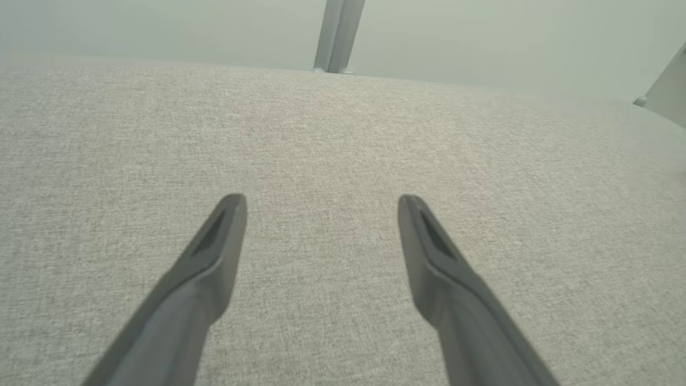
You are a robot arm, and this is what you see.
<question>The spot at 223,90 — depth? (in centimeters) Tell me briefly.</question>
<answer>Its depth is about 31.5 centimetres.</answer>
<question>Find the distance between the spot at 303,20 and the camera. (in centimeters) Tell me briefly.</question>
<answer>I'd estimate 64.6 centimetres.</answer>
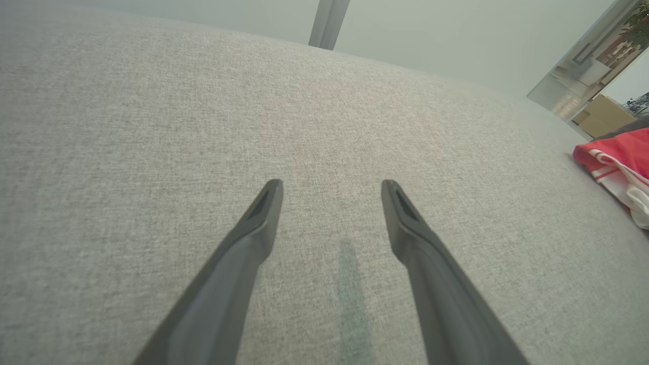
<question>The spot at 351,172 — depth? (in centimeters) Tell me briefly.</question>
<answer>Its depth is about 16.1 centimetres.</answer>
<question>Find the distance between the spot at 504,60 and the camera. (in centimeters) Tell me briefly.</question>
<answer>I'd estimate 84.1 centimetres.</answer>
